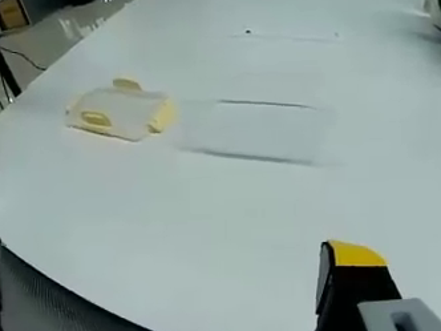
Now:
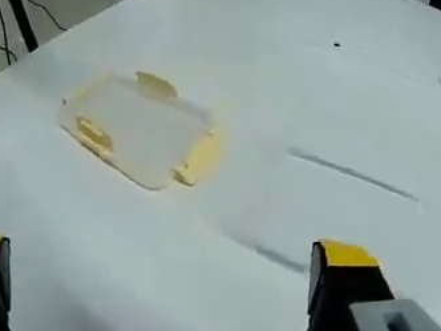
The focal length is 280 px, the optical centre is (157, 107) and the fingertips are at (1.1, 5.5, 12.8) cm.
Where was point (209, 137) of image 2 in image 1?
[164, 105]
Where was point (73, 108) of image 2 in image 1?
[75, 112]
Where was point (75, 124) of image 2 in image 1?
[80, 119]
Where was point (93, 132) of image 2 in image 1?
[96, 118]
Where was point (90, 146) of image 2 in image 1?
[93, 129]
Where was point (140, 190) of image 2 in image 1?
[127, 143]
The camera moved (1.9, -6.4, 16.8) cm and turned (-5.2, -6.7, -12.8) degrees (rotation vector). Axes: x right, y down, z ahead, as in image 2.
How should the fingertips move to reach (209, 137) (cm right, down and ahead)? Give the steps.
Same point in image 1: (164, 105)
Lens distortion: small
With the camera's turn undone = (164, 105) rotated by (5.2, 6.7, 12.8) degrees = (200, 85)
Disparity in y = 85 - 137 = -52 px
Pixels from centre = 85 - 107 = -22 px
Depth = (focal length × move down - pixels from centre × move ahead) / disparity = (280 × (-6.4) - (-22) × 16.8) / (-52) = (-1792 - (-369.6)) / (-52) = -1422.4 / (-52) = 27.4 cm
Right of the camera = (x - centre x) × depth / focal length = (209 - 157) × 27.4 / 280 = 5.1 cm
Down from the camera = (y - centre y) × depth / focal length = (137 - 107) × 27.4 / 280 = 2.9 cm
Offset = (right, down, depth) - fingertips = (5.1, 2.9, 27.4) - (1.1, 5.5, 12.8) = (4.0, -2.6, 14.6) cm
Is that point where the fingertips would close? no
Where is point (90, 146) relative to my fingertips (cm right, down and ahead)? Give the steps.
Same point in image 1: (93, 129)
Lens distortion: small
With the camera's turn undone = (93, 129) rotated by (5.2, 6.7, 12.8) degrees = (126, 93)
Disparity in y = 93 - 146 = -53 px
Pixels from centre = 93 - 107 = -14 px
Depth = (focal length × move down - pixels from centre × move ahead) / disparity = (280 × (-6.4) - (-14) × 16.8) / (-53) = (-1792 - (-235.2)) / (-53) = -1556.8 / (-53) = 29.4 cm
Right of the camera ≈ -7.2 cm
Down from the camera ≈ 4.3 cm
Offset = (right, down, depth) - fingertips = (-7.2, 4.3, 29.4) - (1.1, 5.5, 12.8) = (-8.3, -1.2, 16.6) cm
Is that point where the fingertips would close? no
